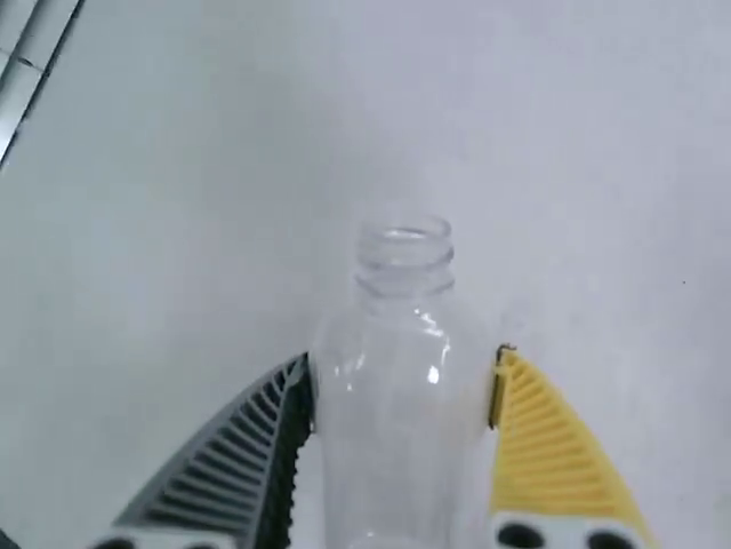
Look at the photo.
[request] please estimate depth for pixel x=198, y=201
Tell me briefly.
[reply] 0.283 meters or so.
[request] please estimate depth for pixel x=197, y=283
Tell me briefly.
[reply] 0.277 meters or so.
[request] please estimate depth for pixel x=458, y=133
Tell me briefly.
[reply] 0.256 meters or so.
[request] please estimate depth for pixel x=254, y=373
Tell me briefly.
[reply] 0.266 meters or so.
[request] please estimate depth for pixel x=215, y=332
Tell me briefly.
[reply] 0.273 meters or so.
